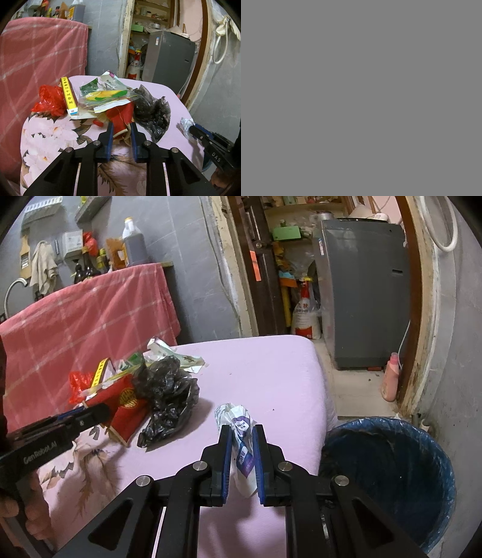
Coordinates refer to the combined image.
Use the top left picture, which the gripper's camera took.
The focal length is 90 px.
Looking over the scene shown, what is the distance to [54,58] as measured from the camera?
23.3 centimetres

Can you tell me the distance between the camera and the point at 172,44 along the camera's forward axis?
2.428 feet

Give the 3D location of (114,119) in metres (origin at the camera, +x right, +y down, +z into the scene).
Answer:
(-0.010, 0.026, 0.136)

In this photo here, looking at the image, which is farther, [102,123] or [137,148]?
[102,123]

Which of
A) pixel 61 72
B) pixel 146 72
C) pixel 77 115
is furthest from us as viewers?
pixel 146 72

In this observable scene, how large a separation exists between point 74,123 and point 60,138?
0.045m

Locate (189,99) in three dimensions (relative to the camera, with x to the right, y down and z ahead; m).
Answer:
(0.680, -0.021, 0.733)

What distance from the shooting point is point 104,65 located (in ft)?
1.999

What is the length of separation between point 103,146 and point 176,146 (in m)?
0.148

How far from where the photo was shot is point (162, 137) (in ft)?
0.517

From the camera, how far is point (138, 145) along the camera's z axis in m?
0.077

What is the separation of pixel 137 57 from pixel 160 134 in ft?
4.855

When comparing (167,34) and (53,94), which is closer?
(53,94)

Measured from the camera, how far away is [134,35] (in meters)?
1.366

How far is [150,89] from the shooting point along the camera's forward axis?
0.322 metres

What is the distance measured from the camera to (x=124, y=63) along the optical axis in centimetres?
60.7

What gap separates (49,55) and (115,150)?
32.5 centimetres
